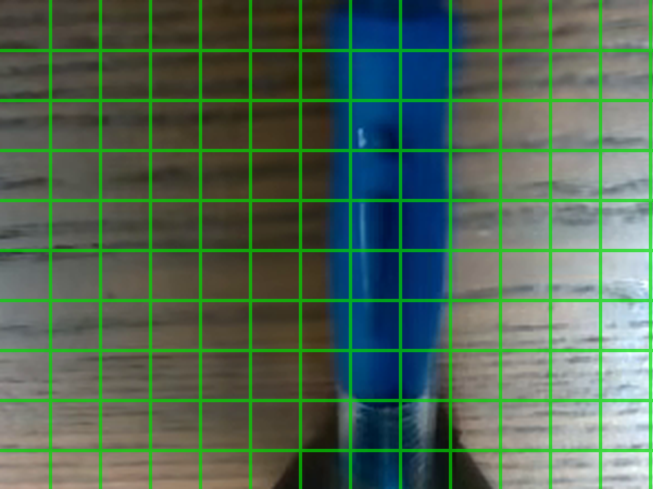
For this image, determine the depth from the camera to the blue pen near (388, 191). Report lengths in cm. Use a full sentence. The blue pen near (388, 191) lies at roughly 7.2cm from the camera.
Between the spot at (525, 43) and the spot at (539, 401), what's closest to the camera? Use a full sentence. In the depth comparison of the spot at (525, 43) and the spot at (539, 401), the closer one is the spot at (525, 43).
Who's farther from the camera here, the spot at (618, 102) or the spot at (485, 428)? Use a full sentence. Of the pair the spot at (618, 102) and the spot at (485, 428), the one farther out is the spot at (485, 428).
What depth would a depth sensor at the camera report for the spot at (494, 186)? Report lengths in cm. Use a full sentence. In this image, the depth of the spot at (494, 186) is roughly 7.5cm.
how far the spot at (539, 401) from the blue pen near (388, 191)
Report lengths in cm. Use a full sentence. The Euclidean distance from the spot at (539, 401) to the blue pen near (388, 191) measures 3.7cm.
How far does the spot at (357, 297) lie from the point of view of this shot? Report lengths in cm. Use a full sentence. The spot at (357, 297) is at a depth of 7.8cm.
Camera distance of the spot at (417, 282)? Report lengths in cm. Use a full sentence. The distance from the camera to the spot at (417, 282) is 7.6cm.
